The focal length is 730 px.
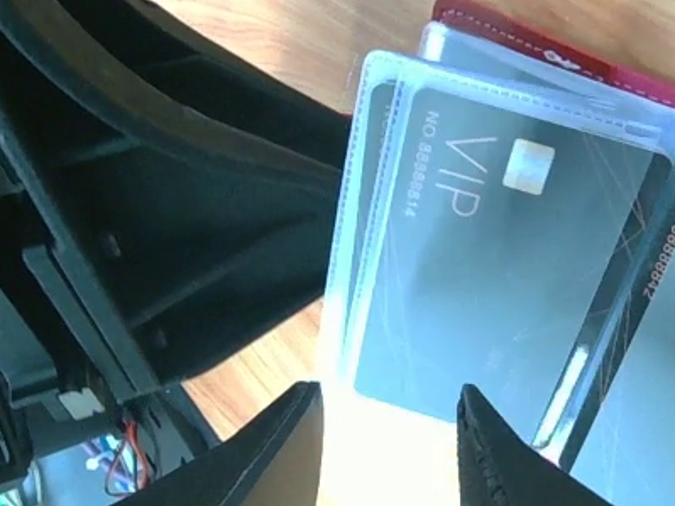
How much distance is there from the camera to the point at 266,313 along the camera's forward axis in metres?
0.18

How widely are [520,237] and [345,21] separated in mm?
105

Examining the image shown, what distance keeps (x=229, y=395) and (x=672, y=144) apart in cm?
26.4

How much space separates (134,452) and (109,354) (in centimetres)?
32.7

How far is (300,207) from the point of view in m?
0.17

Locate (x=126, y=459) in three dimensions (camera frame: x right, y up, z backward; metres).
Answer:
(-0.135, -0.134, -0.477)

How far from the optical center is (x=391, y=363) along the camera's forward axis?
17.9 cm

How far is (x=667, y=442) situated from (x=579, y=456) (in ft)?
0.09

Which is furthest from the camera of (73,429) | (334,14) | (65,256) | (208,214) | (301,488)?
(73,429)

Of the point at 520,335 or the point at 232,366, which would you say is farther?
the point at 232,366

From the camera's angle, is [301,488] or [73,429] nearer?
[301,488]

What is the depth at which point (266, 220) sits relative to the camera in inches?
6.67

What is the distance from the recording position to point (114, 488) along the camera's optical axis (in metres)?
0.51

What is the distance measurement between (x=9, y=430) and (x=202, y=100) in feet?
0.97

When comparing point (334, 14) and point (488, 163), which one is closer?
point (488, 163)

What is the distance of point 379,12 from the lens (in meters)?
0.21

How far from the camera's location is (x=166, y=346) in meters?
0.17

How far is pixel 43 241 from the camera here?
0.14 metres

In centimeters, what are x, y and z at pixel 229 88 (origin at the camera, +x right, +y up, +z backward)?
(-2.6, 3.9, -18.3)

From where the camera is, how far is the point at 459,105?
14.9 centimetres

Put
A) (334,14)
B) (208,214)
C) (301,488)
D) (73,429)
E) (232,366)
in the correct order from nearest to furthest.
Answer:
1. (301,488)
2. (208,214)
3. (334,14)
4. (232,366)
5. (73,429)

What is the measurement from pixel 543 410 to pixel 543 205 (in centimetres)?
5.4

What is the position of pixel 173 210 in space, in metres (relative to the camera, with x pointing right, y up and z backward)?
(-0.034, 0.009, -0.159)
